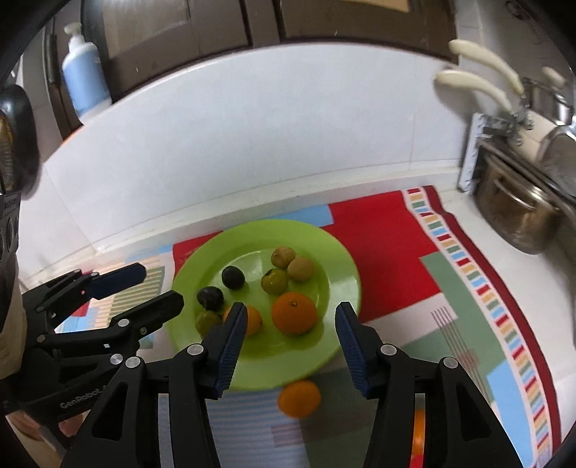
The small orange located at (x=298, y=399) or the green plate: which one is nearer the camera? The small orange
60 mm wide hole, the dark fruit located at (x=233, y=277) pass or not
Return a boolean. True
Compute the depth of the dark fruit located at (x=233, y=277) in camera coordinates. 240 mm
